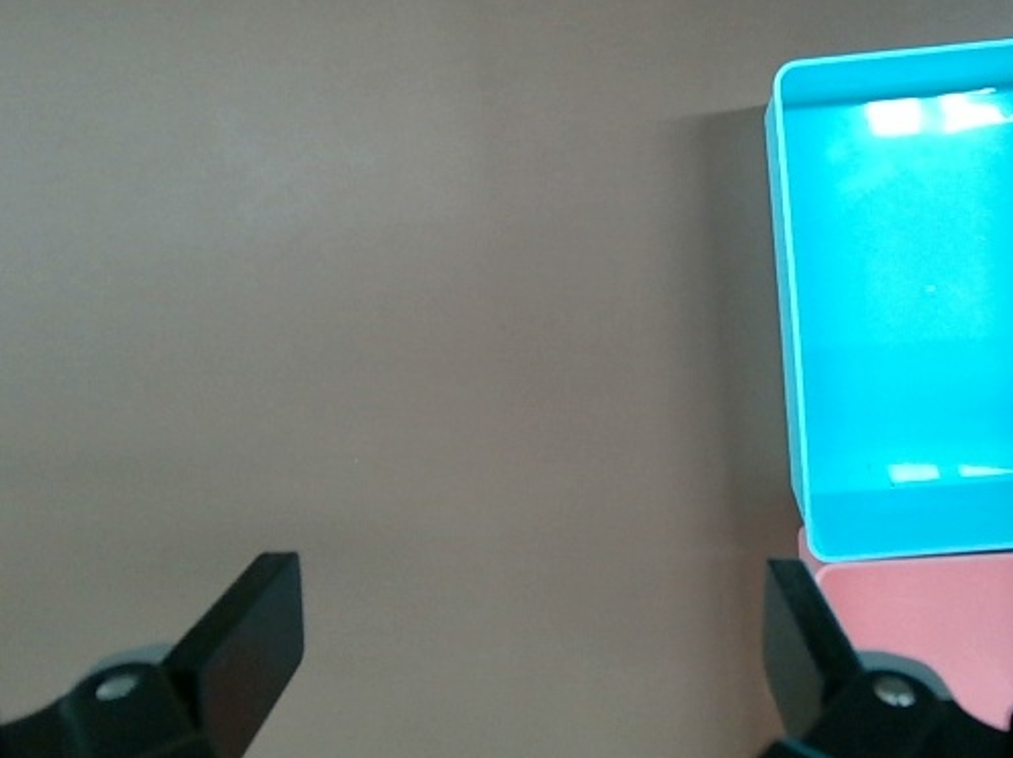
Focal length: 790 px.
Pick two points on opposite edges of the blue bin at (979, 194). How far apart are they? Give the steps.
True span ≈ 32.0 cm
Edges: (967, 45), (998, 548)
Span in the image = √((998 − 967)² + (548 − 45)²) = 504 px
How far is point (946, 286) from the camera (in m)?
0.579
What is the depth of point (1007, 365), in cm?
58.0
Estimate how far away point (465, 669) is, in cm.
62.2
